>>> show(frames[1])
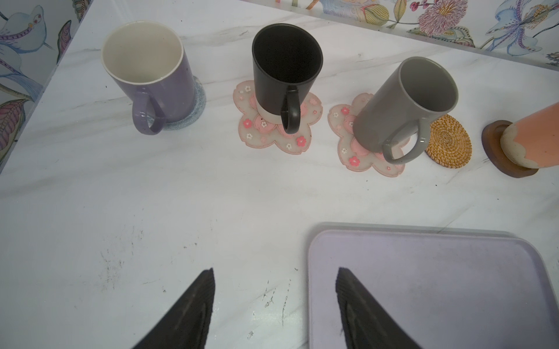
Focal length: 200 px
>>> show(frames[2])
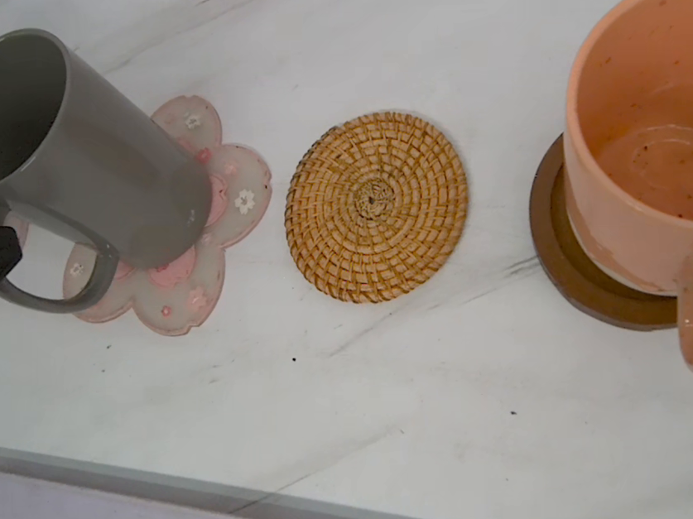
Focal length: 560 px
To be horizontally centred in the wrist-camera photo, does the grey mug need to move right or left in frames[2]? right
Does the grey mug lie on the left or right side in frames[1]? right
